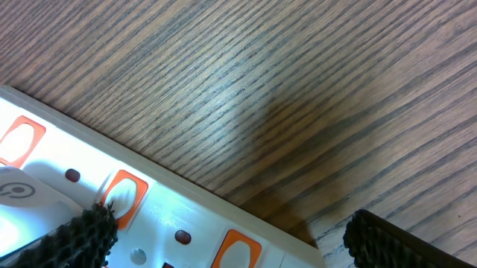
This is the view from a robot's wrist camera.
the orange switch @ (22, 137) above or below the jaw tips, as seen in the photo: Above.
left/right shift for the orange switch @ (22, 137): 9 cm left.
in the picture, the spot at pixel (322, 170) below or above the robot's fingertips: Above.
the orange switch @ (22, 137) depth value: 11 cm.
